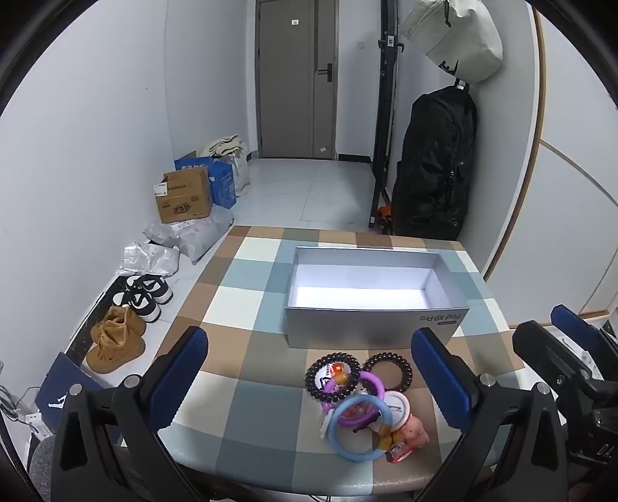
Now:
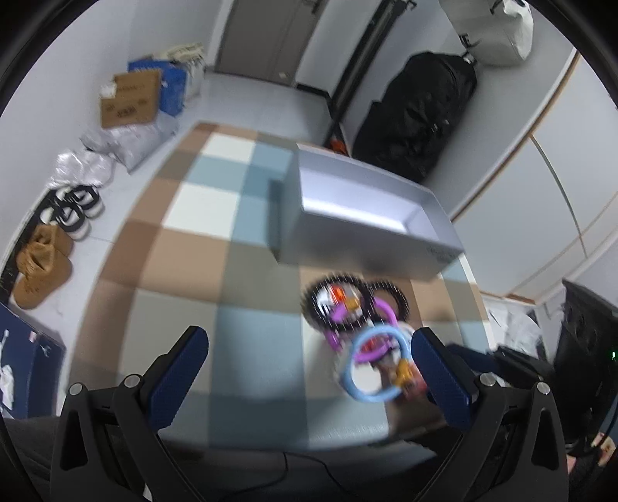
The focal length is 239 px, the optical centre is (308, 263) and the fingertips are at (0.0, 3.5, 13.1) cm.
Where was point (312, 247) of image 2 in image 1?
[313, 332]
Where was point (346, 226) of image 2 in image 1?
[331, 313]
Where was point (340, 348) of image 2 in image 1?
[328, 413]
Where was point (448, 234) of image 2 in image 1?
[457, 292]
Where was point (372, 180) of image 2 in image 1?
[376, 259]
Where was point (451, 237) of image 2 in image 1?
[462, 293]
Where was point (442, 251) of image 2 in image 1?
[440, 316]
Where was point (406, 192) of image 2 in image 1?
[415, 261]
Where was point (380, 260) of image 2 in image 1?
[379, 335]
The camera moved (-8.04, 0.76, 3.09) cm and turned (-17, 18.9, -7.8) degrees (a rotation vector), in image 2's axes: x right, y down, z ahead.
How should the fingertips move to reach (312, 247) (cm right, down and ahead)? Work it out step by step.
Same point in image 1: (313, 332)
Lens distortion: small
With the camera's turn undone = (313, 332) rotated by (17, -18.9, 7.8) degrees = (228, 255)
Shift in x = 228 − 312 = -84 px
Pixels from centre = 228 − 308 = -80 px
Depth = (focal length × move right − pixels from centre × move ahead) ÷ shift = (239 × (-8.04) − (-80) × 3.09) ÷ (-84) = (-1921.56 − (-247.2)) ÷ (-84) = -1674.36 ÷ (-84) = 19.9 cm
Right of the camera = (x − centre x) × depth ÷ focal length = (312 − 308) × 19.9 ÷ 239 = 0.3 cm
Down from the camera = (y − centre y) × depth ÷ focal length = (247 − 263) × 19.9 ÷ 239 = -1.3 cm
Offset = (right, down, depth) − fingertips = (0.3, -1.3, 19.9) − (0.0, 3.5, 13.1) = (0.3, -4.8, 6.8) cm
Between the fingers? no
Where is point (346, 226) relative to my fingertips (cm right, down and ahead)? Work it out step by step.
Same point in image 1: (331, 313)
Lens distortion: small
With the camera's turn undone = (331, 313) rotated by (17, -18.9, 7.8) degrees = (249, 238)
Shift in x = 249 − 346 = -97 px
Pixels from centre = 249 − 308 = -59 px
Depth = (focal length × move right − pixels from centre × move ahead) ÷ shift = (239 × (-8.04) − (-59) × 3.09) ÷ (-97) = (-1921.56 − (-182.31)) ÷ (-97) = -1739.25 ÷ (-97) = 17.9 cm
Right of the camera = (x − centre x) × depth ÷ focal length = (346 − 308) × 17.9 ÷ 239 = 2.8 cm
Down from the camera = (y − centre y) × depth ÷ focal length = (226 − 263) × 17.9 ÷ 239 = -2.8 cm
Offset = (right, down, depth) − fingertips = (2.8, -2.8, 17.9) − (0.0, 3.5, 13.1) = (2.8, -6.3, 4.8) cm
Between the fingers? no
